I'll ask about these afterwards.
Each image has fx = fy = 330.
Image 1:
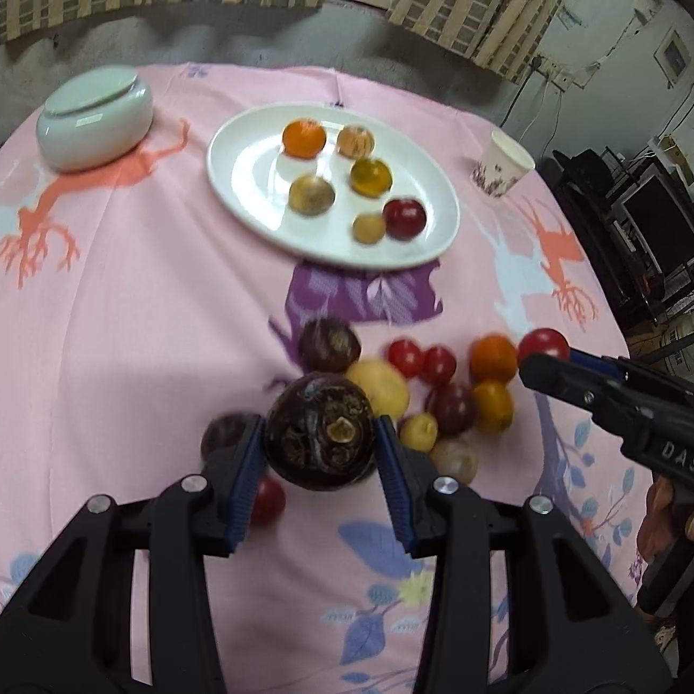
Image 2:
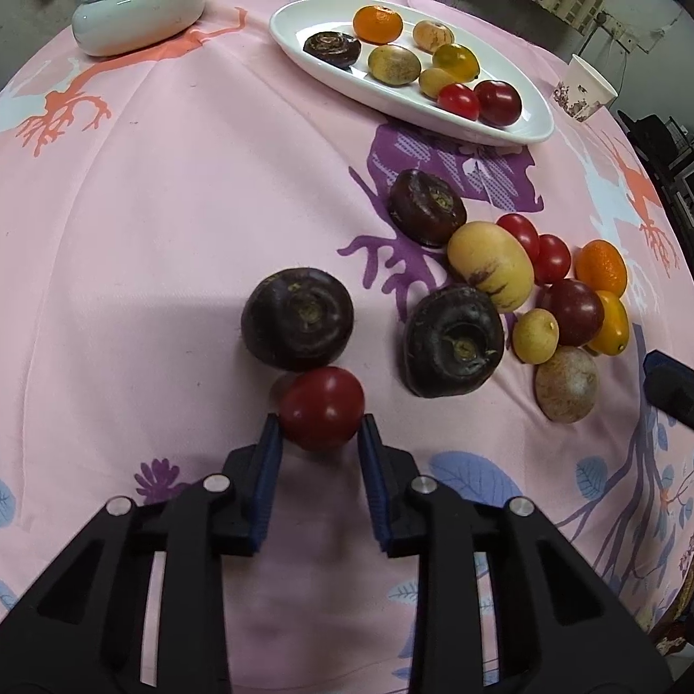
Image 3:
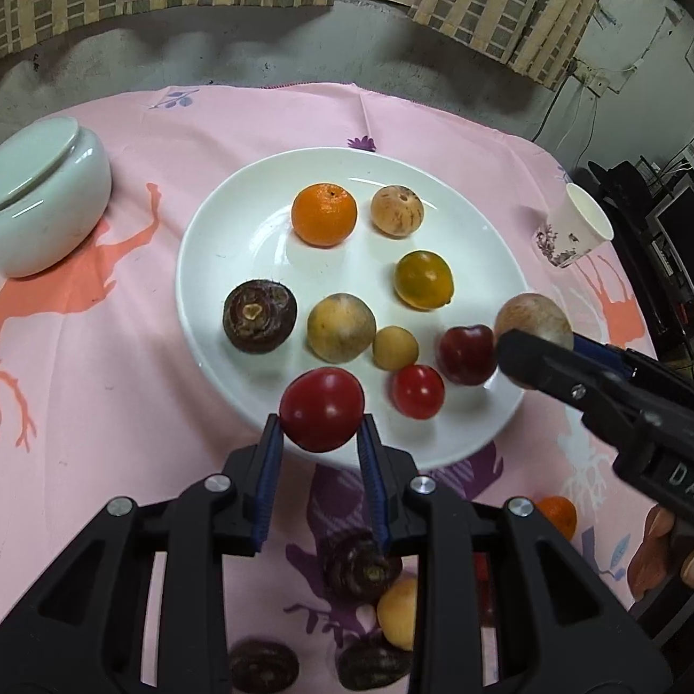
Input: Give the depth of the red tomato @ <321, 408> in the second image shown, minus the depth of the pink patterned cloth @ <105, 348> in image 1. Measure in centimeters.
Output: -8.1 cm
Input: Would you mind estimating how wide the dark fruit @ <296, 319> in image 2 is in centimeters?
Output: 4.3 cm
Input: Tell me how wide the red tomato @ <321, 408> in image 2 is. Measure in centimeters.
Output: 3.2 cm
